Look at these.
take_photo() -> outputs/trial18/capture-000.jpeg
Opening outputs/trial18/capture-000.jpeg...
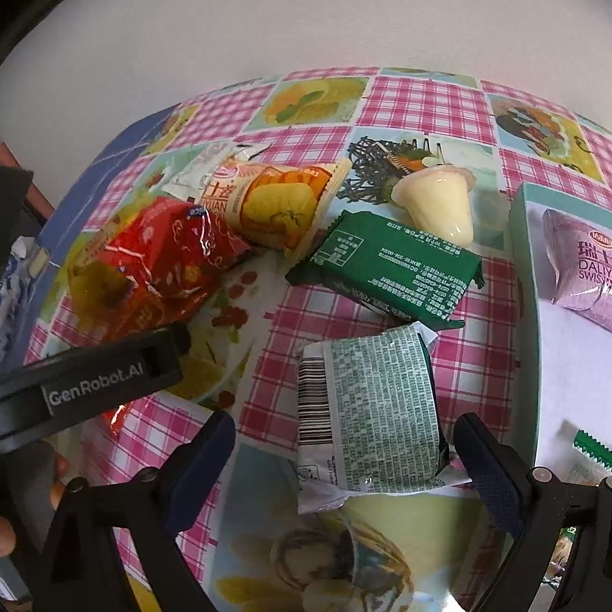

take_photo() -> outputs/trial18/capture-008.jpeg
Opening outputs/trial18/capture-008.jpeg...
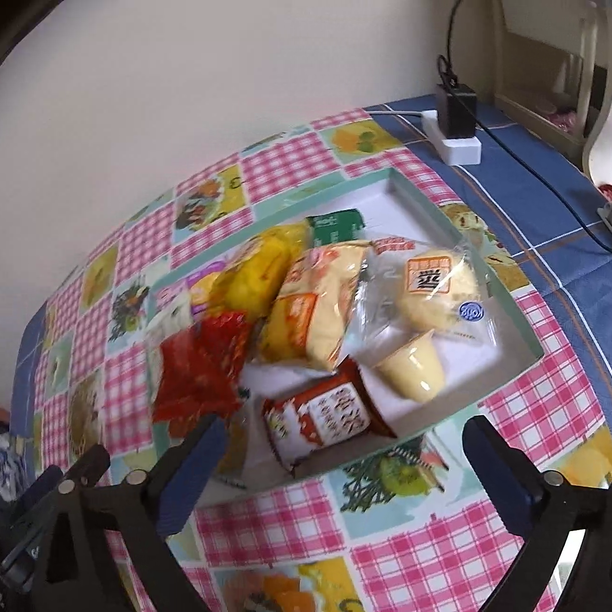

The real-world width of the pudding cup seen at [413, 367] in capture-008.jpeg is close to 1.4 in.
